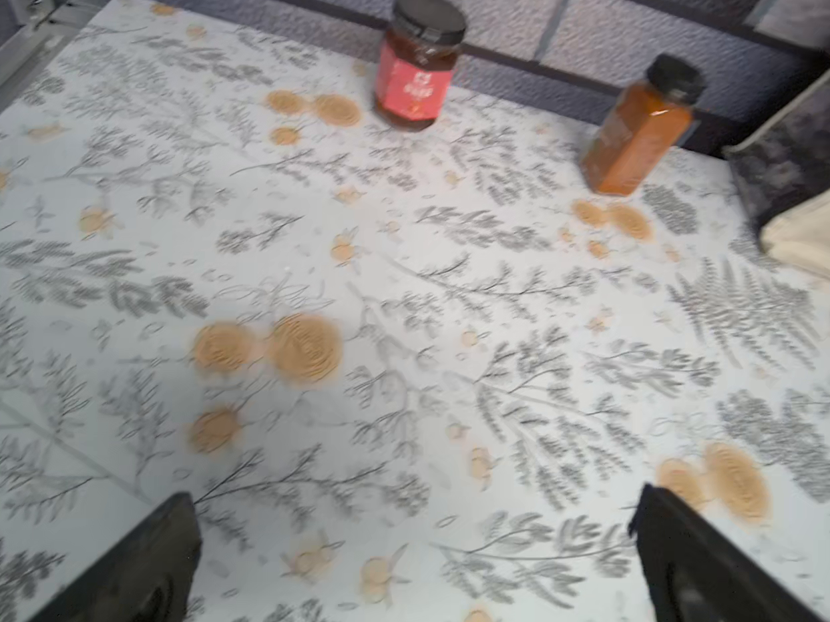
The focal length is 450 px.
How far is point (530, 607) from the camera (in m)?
0.200
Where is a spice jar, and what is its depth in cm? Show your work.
Location: (427, 30)
Endpoints: (381, 51), (452, 71)
Apparent size = √((452 − 381)² + (71 − 51)²) = 74 px
Real size ≈ 5.5 cm
Distance from the camera = focal length × real size / apparent size = 450 × 5.5 / 74 = 33.4 cm
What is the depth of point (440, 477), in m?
0.221
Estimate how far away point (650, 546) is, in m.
0.089
